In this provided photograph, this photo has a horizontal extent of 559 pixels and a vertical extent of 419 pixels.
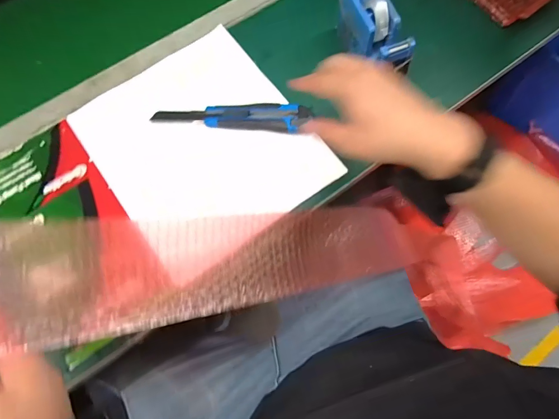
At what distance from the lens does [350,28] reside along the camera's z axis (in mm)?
467

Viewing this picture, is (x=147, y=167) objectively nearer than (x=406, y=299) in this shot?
Yes

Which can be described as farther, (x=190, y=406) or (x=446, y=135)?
(x=190, y=406)

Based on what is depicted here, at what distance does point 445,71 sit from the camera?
2.015 ft

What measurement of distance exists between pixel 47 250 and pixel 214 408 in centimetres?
29.9

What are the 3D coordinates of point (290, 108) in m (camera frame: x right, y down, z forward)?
(0.016, -0.134, 0.460)

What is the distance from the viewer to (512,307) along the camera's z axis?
38.27 inches

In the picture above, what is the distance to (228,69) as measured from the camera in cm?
50.7

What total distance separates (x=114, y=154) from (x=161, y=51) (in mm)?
171

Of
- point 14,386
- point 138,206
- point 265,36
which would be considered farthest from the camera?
point 265,36

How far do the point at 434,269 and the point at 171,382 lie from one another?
0.723 meters

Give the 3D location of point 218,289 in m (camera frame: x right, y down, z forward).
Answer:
(-0.062, 0.083, 0.364)

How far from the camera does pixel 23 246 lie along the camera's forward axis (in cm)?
42.5

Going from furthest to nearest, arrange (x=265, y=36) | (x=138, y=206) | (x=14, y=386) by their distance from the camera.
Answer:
(x=265, y=36) > (x=138, y=206) > (x=14, y=386)

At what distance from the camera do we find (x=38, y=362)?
0.917 ft

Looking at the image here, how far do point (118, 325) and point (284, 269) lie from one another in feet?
0.579

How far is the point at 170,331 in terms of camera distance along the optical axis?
0.601 m

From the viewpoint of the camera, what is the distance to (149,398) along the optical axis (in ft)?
1.649

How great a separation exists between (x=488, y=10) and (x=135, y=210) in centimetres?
57.6

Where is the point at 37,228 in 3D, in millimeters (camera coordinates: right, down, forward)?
(-289, 23, 441)

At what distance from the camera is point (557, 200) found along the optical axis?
0.286 meters

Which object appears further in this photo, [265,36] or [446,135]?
[265,36]

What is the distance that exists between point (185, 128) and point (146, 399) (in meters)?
0.384
